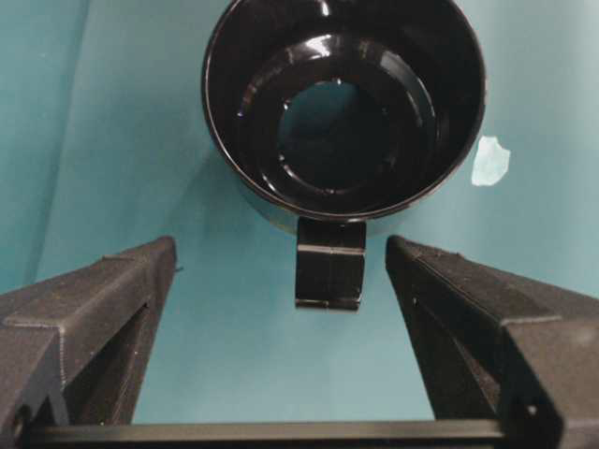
Q: Find the handle. Give the pixel, then the depth in inches. Answer "n/a" if you can't see it.
A: x=328, y=264, 5.7 inches
